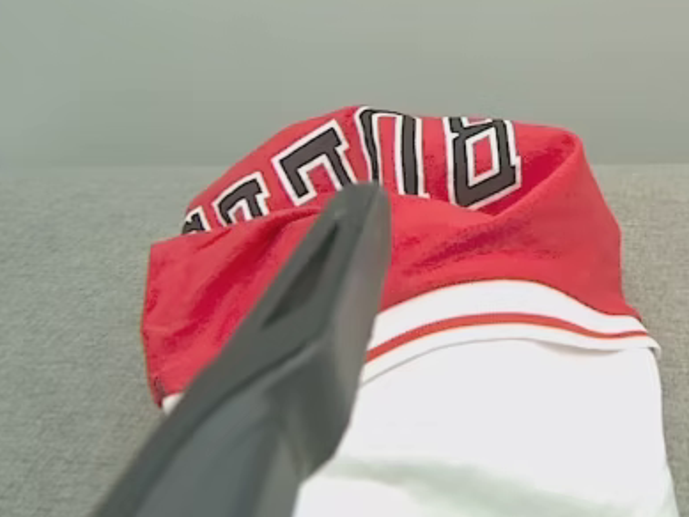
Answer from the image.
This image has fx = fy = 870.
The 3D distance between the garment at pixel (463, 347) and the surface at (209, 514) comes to 18.8 centimetres.
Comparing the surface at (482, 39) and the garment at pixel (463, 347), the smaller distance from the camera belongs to the garment at pixel (463, 347).
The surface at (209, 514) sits 7.3 centimetres from the camera.
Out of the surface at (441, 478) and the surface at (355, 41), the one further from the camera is the surface at (355, 41).
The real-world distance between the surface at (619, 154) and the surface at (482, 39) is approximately 14.1 centimetres.
